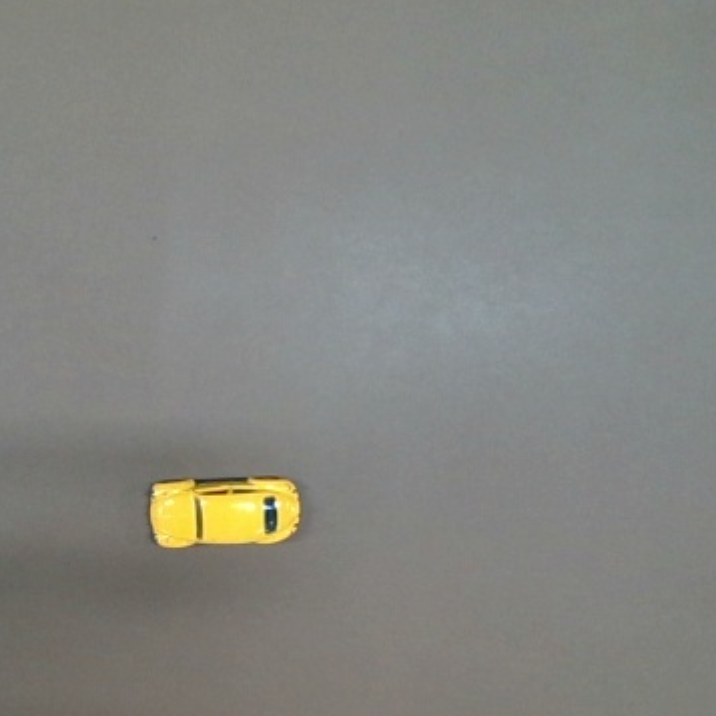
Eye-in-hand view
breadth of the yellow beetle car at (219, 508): 4.3 centimetres
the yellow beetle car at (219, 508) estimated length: 10.1 centimetres
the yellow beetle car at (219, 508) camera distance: 52.1 centimetres
